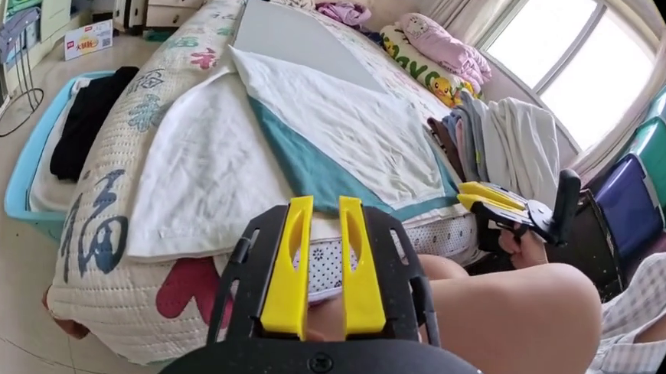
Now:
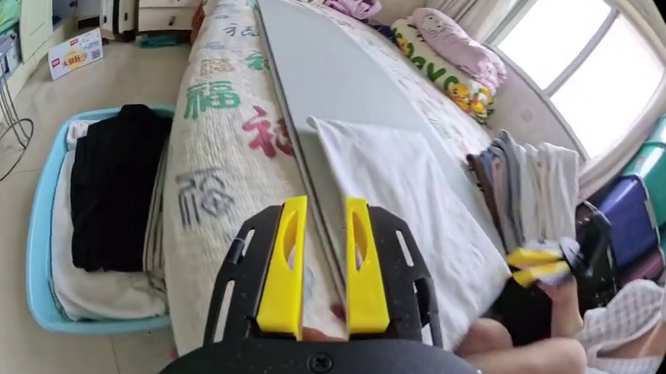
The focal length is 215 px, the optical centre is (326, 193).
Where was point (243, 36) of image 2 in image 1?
[222, 18]
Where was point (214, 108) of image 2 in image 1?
[177, 48]
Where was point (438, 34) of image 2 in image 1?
[421, 35]
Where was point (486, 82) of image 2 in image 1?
[468, 77]
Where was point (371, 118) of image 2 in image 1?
[313, 68]
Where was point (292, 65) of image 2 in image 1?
[252, 33]
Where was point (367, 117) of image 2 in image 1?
[309, 66]
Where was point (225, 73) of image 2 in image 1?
[196, 35]
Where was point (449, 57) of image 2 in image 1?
[431, 55]
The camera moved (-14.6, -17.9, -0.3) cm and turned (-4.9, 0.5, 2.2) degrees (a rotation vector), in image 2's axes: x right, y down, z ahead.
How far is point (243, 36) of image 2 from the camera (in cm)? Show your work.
Match in image 1: (222, 18)
Lens distortion: too large to triangulate
Depth by eye ≈ 48.4 cm
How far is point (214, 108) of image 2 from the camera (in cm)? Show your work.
Match in image 1: (177, 48)
Lens distortion: too large to triangulate
Depth by eye ≈ 28.9 cm
